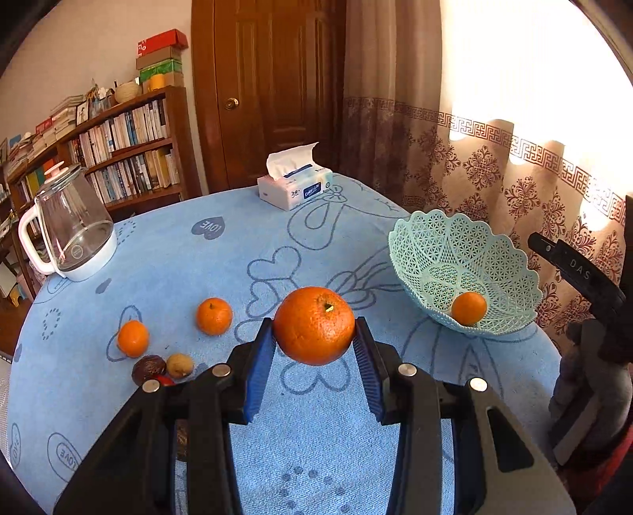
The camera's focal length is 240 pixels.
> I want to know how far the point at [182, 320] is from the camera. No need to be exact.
25 centimetres.
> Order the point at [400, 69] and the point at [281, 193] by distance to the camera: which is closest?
The point at [281, 193].
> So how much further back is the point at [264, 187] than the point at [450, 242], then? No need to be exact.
12 centimetres.
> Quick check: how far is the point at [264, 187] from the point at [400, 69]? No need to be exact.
80 centimetres.
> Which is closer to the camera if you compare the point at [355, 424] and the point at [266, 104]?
The point at [355, 424].
